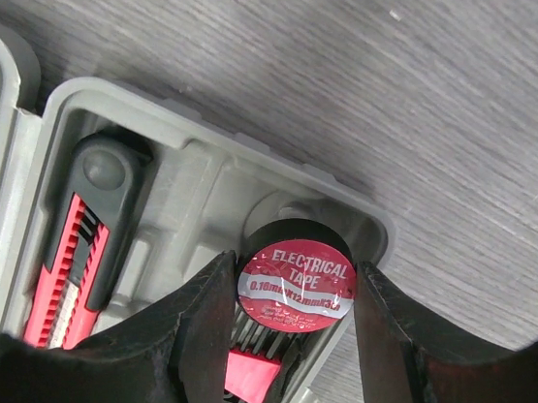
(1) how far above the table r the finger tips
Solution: 2.4 cm
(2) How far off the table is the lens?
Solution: 15.5 cm
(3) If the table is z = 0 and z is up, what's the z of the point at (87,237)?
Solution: 2.0 cm
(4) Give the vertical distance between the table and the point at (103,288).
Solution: 1.8 cm
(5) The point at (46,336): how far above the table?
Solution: 1.6 cm
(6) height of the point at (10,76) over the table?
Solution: 2.3 cm
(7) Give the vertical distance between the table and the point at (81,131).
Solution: 1.6 cm
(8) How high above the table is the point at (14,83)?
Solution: 2.3 cm
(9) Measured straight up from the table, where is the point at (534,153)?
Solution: 0.0 cm
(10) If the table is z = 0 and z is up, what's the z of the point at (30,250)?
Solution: 1.9 cm
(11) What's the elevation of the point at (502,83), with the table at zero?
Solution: 0.0 cm
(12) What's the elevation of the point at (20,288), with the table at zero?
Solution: 1.9 cm
